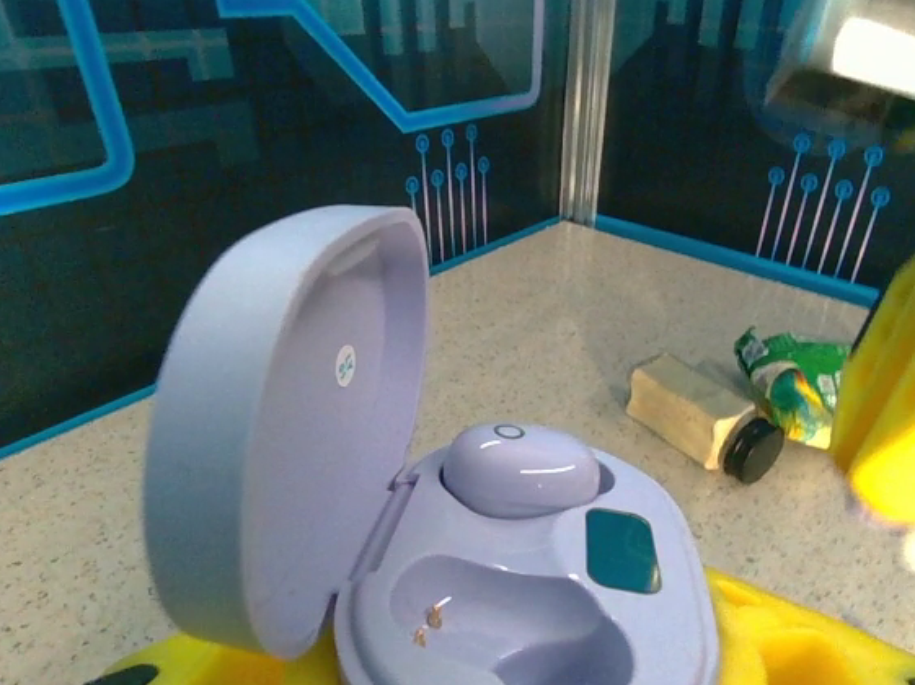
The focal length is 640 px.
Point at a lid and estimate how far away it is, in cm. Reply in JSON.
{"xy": [261, 354], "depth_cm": 4.5}
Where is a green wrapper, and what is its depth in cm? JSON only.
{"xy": [793, 371], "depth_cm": 44.6}
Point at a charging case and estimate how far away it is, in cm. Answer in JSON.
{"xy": [540, 640], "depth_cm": 6.4}
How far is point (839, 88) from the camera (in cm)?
14.6
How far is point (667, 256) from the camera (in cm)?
73.8
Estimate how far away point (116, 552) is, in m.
0.352
